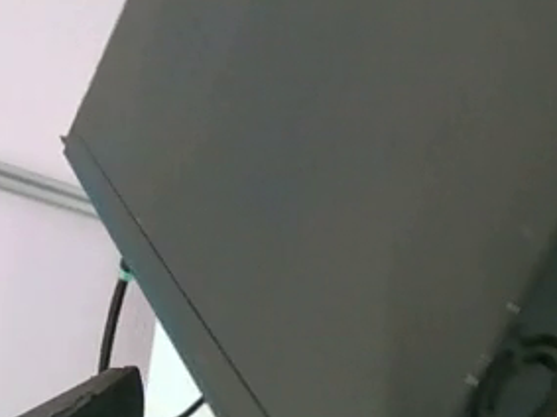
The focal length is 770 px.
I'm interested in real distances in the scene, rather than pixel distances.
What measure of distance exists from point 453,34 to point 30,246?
969 millimetres

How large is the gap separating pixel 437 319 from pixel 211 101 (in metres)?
0.215

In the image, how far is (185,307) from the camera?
1.147 ft

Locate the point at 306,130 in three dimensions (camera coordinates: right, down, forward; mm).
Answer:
(12, -31, 314)

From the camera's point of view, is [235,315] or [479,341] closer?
[479,341]

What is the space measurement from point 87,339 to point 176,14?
2.443 ft

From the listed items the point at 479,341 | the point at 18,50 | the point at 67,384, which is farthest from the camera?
the point at 67,384

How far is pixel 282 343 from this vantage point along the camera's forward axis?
27.9 cm

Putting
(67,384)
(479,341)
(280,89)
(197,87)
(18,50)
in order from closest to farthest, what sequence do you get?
(479,341) < (280,89) < (197,87) < (18,50) < (67,384)

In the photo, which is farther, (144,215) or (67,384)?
(67,384)

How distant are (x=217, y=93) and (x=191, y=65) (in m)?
0.050

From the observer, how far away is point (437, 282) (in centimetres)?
22.2

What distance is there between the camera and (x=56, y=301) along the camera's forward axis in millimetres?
1122

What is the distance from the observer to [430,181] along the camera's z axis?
239mm

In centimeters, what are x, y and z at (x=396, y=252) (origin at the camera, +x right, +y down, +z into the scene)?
(3.8, 1.4, 24.2)

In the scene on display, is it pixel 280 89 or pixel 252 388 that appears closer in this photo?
pixel 252 388

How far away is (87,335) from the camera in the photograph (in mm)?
1132

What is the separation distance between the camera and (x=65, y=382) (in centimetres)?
109.2

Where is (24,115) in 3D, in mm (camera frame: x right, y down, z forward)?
(-304, -112, 978)

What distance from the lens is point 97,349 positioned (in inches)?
44.56

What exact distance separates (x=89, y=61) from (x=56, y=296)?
1.300 feet

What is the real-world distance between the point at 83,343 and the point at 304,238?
0.900 m

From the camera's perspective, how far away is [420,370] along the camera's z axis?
0.711 ft
